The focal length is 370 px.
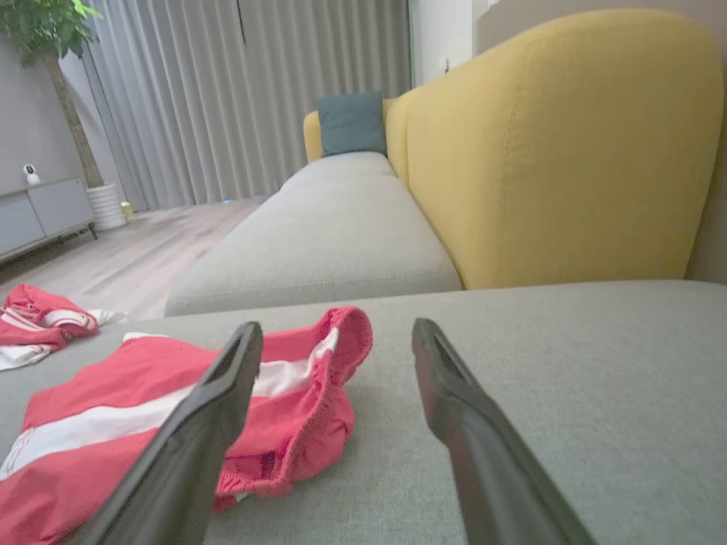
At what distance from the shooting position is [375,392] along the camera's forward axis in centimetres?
29.1

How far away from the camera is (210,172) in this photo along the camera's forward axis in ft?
12.36

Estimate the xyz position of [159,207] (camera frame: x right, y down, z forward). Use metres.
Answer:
(-2.185, -0.697, 3.876)

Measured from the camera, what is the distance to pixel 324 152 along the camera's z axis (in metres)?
2.76

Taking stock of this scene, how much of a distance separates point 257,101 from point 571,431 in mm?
3904

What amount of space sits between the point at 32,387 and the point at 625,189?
0.76 meters

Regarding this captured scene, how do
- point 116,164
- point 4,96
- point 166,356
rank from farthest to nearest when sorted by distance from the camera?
point 116,164 → point 4,96 → point 166,356

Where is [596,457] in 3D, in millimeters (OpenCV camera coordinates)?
(141, 112, 226)

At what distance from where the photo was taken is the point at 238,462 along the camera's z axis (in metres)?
0.20

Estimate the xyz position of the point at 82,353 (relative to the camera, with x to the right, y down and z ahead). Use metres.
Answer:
(-0.338, 0.096, 0.411)

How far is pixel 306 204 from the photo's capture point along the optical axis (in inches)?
43.31

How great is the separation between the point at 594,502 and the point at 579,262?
17.17 inches

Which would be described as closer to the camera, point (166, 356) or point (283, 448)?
point (283, 448)

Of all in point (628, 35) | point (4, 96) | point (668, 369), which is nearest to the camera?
point (668, 369)

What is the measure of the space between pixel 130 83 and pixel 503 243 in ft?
13.69

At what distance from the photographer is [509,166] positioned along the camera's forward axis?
0.54 metres

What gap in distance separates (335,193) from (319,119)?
1.78m

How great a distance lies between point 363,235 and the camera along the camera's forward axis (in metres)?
0.78

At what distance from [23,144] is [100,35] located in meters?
1.43

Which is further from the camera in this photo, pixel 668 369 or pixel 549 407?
pixel 668 369

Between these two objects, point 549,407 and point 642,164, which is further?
point 642,164

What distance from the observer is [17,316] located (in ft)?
1.44

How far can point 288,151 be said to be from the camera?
3724 mm
